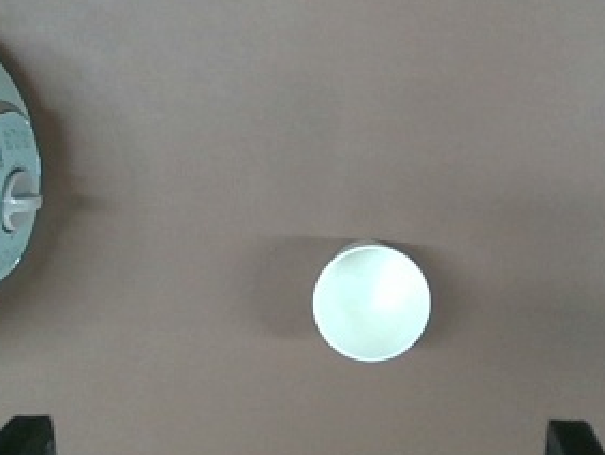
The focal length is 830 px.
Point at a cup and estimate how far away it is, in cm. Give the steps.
Location: (372, 297)
Edge pixels: (319, 277), (424, 329)
Apparent size = √((424 − 319)² + (329 − 277)²) = 117 px
Physical size ≈ 7.7 cm
Depth = focal length × physical size / apparent size = 830 × 7.7 / 117 = 54.6 cm
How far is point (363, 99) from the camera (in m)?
0.620
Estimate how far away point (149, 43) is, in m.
0.613
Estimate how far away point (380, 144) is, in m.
0.623
